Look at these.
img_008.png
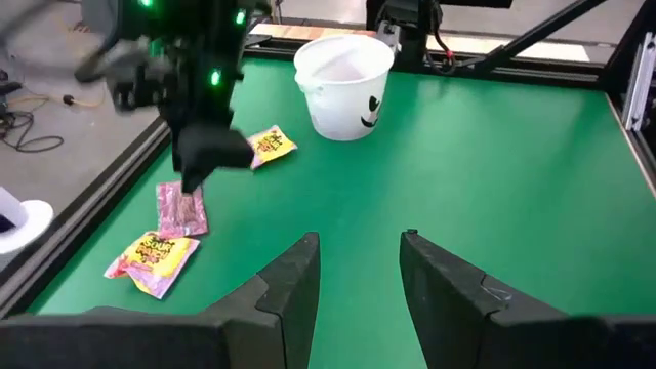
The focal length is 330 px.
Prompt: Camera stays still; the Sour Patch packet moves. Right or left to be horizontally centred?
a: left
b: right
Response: b

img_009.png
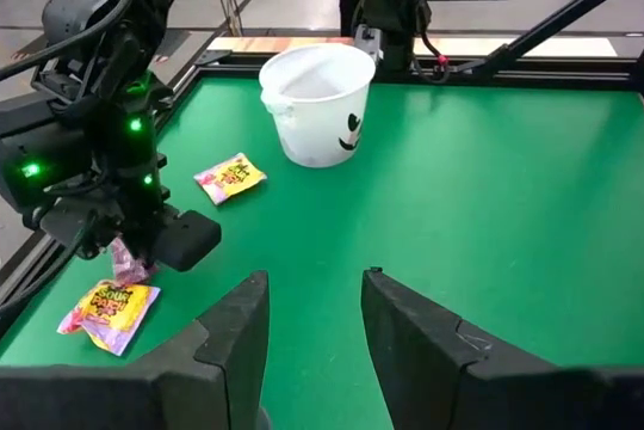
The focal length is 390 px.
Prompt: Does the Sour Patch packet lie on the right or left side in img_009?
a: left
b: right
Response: a

